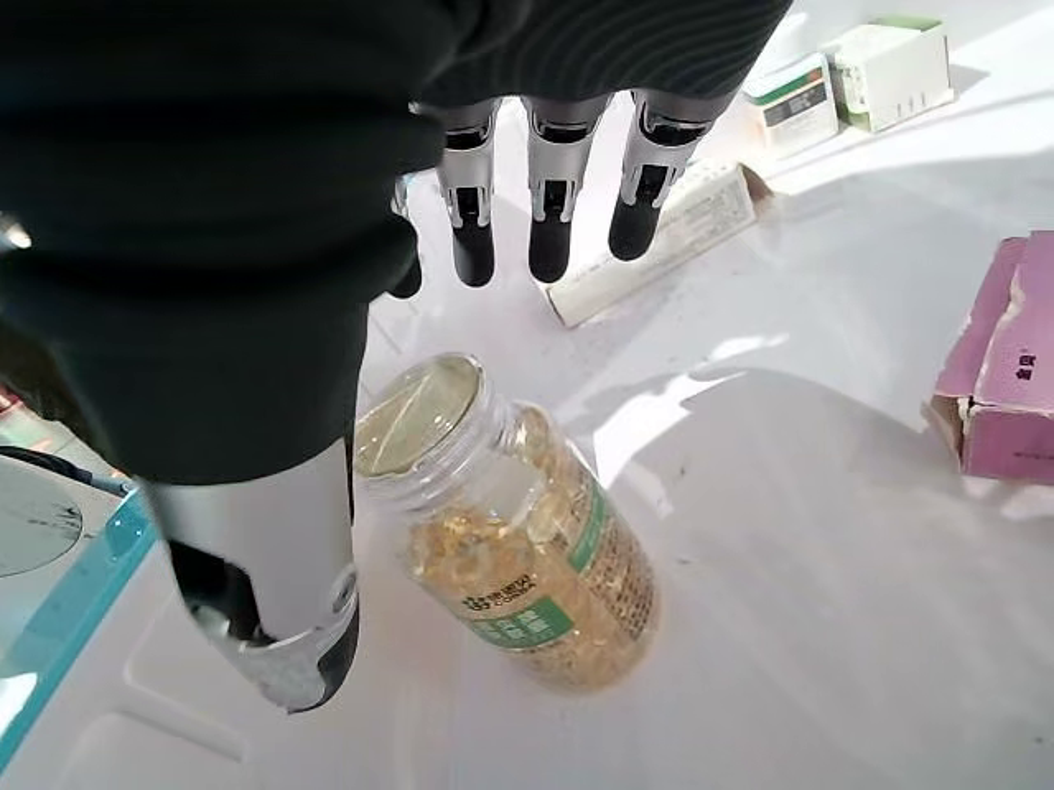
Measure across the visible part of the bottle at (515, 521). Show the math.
Real size ≈ 4.9 cm
Edge pixels: (430, 591), (585, 466)
Size in pixels = √((585 - 430)² + (591 - 466)²) = 199 px
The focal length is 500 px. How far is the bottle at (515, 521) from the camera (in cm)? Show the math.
Depth = focal length · real size / size in pixels = 500 · 4.9 / 199 = 12.3 cm
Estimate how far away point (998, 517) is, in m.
0.13
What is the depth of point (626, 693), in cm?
14.0
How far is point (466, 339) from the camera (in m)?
0.34
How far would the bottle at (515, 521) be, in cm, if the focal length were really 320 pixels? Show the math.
Depth = focal length · real size / size in pixels = 320 · 4.9 / 199 = 7.9 cm
